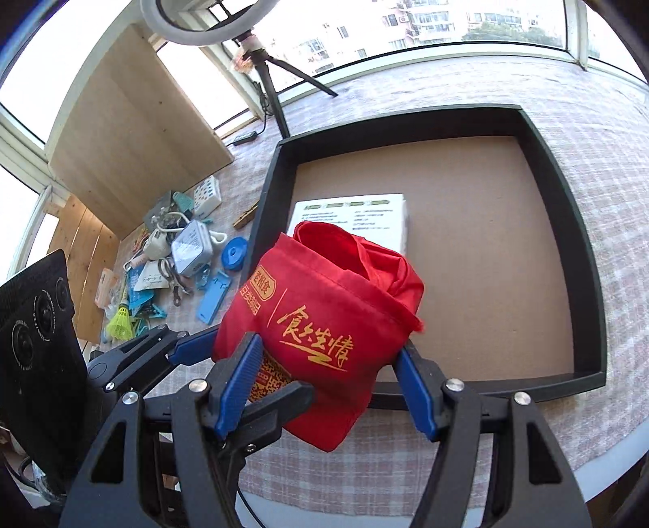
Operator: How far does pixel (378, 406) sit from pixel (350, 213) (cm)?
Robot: 17.4
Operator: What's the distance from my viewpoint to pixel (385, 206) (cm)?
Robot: 22.7
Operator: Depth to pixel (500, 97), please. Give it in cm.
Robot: 25.9
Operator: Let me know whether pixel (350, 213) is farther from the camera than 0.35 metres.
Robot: no
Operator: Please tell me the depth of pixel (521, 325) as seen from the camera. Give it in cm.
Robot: 17.0
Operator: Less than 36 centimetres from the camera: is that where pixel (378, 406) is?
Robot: yes
